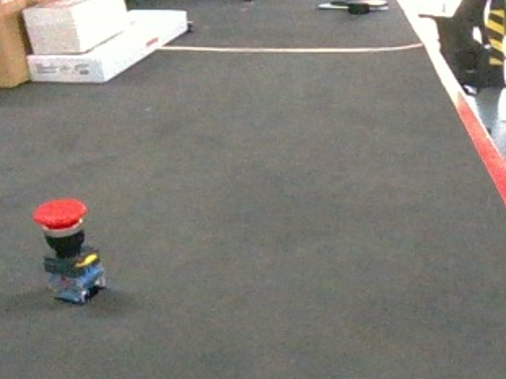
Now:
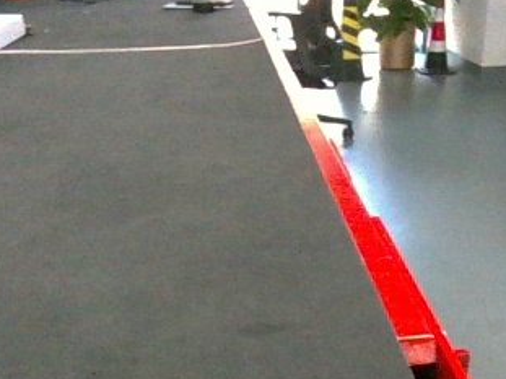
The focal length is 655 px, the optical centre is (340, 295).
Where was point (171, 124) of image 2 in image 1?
[335, 135]
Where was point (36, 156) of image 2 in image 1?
[200, 162]
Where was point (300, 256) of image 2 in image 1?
[490, 307]
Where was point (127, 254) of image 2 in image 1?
[298, 285]
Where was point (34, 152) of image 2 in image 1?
[198, 157]
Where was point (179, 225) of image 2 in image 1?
[351, 255]
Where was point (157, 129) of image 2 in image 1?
[320, 139]
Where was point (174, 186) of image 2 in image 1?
[343, 207]
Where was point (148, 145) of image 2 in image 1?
[312, 157]
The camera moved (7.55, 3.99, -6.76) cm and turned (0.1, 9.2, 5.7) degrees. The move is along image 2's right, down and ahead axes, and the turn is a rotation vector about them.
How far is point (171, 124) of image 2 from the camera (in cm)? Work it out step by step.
Same point in image 1: (335, 135)
Lens distortion: small
Corrected for the turn = (335, 135) rotated by (-0.1, -9.2, -5.7) degrees = (213, 140)
Shift in x = 213 - 171 = 42 px
Pixels from centre = 213 - 340 = -127 px
Depth = (focal length · move right - pixels from centre · move ahead) / shift = (655 · 7.55 - (-127) · (-6.76)) / 42 = (4945.25 - 858.52) / 42 = 4086.73 / 42 = 97.3 cm
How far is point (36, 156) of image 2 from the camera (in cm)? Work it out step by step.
Same point in image 1: (200, 162)
Lens distortion: small
Corrected for the turn = (200, 162) rotated by (-0.1, -9.2, -5.7) degrees = (72, 177)
Shift in x = 72 - 36 = 36 px
Pixels from centre = 72 - 340 = -268 px
Depth = (focal length · move right - pixels from centre · move ahead) / shift = (655 · 7.55 - (-268) · (-6.76)) / 36 = (4945.25 - 1811.68) / 36 = 3133.57 / 36 = 87.0 cm
